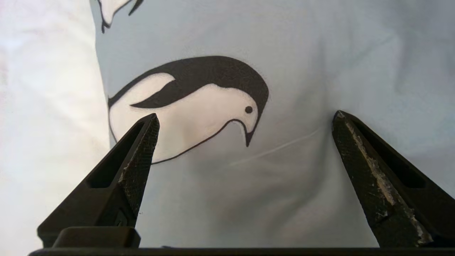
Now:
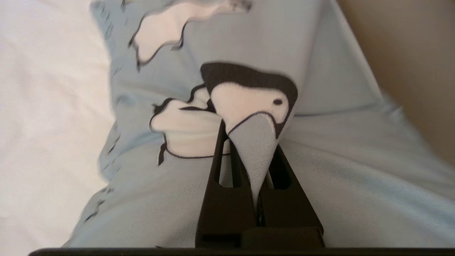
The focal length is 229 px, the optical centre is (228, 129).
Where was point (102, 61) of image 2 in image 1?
[41, 25]
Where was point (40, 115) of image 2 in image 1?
out of view
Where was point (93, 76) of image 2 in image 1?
[30, 44]
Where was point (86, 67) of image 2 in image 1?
[23, 33]
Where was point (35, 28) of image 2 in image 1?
out of view
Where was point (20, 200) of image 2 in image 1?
out of view
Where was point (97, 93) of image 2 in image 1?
[36, 63]
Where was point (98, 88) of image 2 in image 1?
[36, 57]
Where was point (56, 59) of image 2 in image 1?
out of view
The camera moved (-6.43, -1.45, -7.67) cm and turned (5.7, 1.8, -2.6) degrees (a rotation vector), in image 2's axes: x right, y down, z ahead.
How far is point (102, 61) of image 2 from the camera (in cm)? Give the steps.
Match in image 1: (41, 25)
Lens distortion: small
With the camera's turn undone = (41, 25) rotated by (-5.7, -1.8, 2.6) degrees = (41, 41)
Disparity in x = 41 − 102 = -61 px
Pixels from centre = 41 − 228 = -187 px
Depth = (focal length × move right − pixels from centre × move ahead) / disparity = (229 × (-6.43) − (-187) × (-7.67)) / (-61) = (-1472.47 − 1434.29) / (-61) = -2906.76 / (-61) = 47.7 cm
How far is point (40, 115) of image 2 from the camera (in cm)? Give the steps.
Match in image 1: out of view, so can't triangulate
Depth by eye ≈ 43.2 cm
